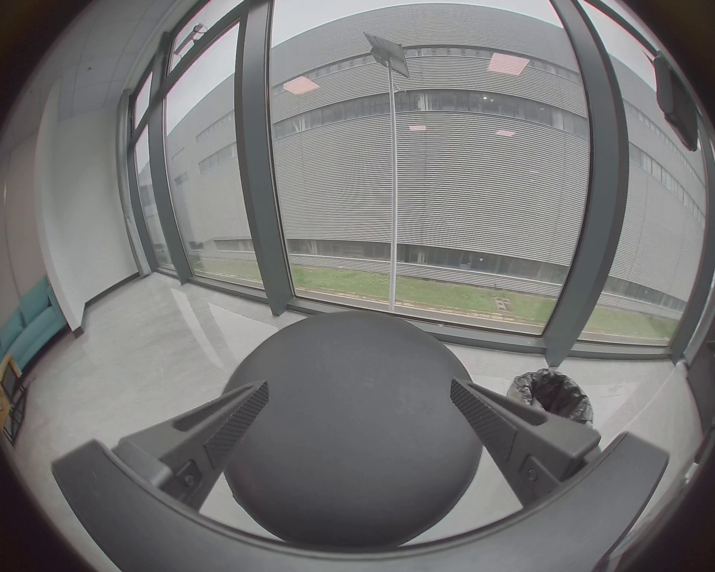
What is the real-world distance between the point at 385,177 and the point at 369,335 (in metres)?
0.664

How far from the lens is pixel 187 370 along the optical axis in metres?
0.693

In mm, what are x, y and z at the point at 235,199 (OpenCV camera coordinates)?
(-741, -535, 985)

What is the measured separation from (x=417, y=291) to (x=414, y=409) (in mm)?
747

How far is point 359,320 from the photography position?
12.39 inches

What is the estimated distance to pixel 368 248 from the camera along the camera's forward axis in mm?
871

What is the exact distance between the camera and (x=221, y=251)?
4.149 ft

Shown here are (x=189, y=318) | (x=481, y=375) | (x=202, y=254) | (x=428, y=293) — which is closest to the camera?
(x=481, y=375)

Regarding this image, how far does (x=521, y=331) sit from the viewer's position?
29.83 inches

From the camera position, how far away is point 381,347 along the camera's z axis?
10.05 inches

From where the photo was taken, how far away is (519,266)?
25.83 inches

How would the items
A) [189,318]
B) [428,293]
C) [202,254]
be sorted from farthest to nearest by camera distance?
[202,254], [189,318], [428,293]

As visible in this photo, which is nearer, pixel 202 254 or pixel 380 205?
pixel 380 205

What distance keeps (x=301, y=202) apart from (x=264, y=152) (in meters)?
0.309

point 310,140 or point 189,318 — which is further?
point 189,318

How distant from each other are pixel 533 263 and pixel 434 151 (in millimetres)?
598

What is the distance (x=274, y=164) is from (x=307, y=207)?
29.0cm

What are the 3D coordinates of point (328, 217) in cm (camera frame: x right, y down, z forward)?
(-13.7, -32.9, 86.4)

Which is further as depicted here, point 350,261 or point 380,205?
point 350,261

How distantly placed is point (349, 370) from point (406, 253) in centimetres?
68.3

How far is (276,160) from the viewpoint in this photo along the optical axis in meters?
0.804

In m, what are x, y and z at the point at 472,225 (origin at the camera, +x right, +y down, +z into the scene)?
(0.446, -0.244, 0.664)

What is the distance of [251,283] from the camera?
4.218 ft
